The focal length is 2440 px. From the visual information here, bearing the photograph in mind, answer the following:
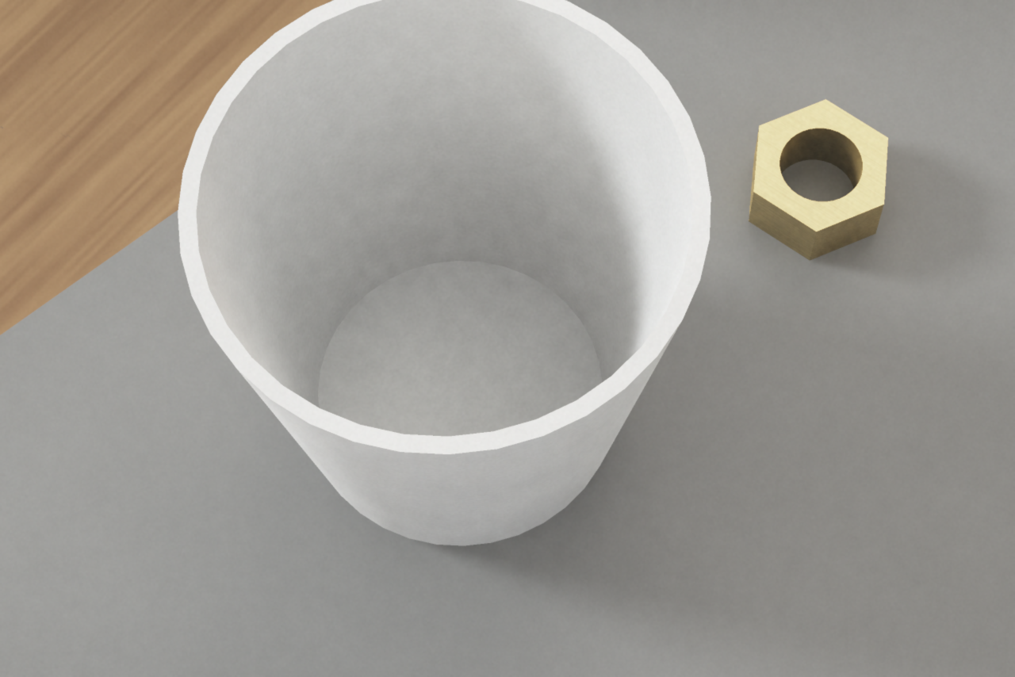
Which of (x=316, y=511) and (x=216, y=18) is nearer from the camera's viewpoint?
(x=316, y=511)

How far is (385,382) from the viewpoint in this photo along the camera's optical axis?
0.48 metres

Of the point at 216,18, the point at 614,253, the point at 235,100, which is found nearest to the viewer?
the point at 235,100

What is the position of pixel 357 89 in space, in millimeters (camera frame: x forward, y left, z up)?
(434, 27, 44)

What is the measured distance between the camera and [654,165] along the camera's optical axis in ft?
1.38

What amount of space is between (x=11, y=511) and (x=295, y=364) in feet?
0.21

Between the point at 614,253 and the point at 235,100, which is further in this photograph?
the point at 614,253

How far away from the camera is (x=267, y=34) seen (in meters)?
0.51

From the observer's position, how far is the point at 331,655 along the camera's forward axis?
18.06 inches

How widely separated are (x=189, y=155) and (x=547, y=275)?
0.10 m

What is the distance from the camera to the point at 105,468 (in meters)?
0.47

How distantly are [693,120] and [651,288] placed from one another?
8.1 centimetres

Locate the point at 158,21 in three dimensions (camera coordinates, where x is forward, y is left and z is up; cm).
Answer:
(51.5, 7.4, 6.7)

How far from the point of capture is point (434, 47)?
431mm

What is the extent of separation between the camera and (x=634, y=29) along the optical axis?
20.15 inches

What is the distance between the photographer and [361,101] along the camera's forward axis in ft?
1.44

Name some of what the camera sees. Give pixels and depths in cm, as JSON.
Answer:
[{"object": "nut", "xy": [830, 145], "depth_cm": 49.2}]

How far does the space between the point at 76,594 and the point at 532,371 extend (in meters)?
0.10
